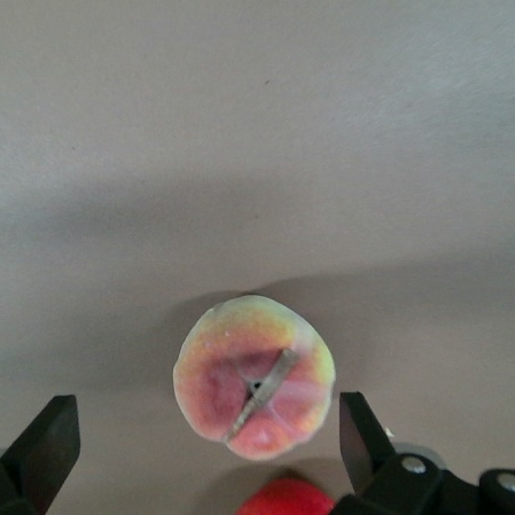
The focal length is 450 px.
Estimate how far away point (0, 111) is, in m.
0.25
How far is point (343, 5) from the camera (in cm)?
22.1
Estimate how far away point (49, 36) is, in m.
0.24
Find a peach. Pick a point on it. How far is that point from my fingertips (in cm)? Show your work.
Where the fingertips would meet: pixel (209, 403), depth ~ 16.4 cm
Peach: pixel (255, 371), depth ~ 20.3 cm
Ahead = object depth - fingertip depth = 20.3 - 16.4 = 3.9 cm
Right of the fingertips ~ 1.8 cm
Down from the fingertips ~ 0.0 cm
Straight-line distance = sqrt(ahead**2 + right**2 + down**2) = sqrt(3.9**2 + 1.8**2 + 0.0**2) = 4.3 cm
